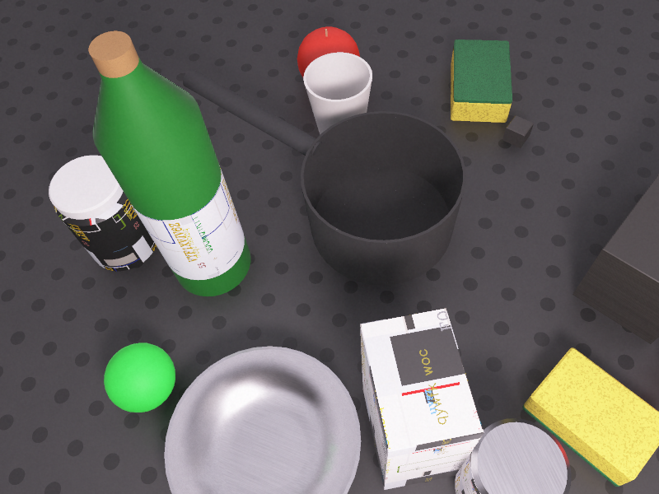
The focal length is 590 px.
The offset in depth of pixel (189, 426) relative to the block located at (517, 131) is -0.160m.
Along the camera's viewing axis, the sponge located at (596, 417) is 0.529m out.
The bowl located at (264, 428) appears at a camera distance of 0.577m.
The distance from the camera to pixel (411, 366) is 0.432m.
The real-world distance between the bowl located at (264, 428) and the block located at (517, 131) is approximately 0.454m.
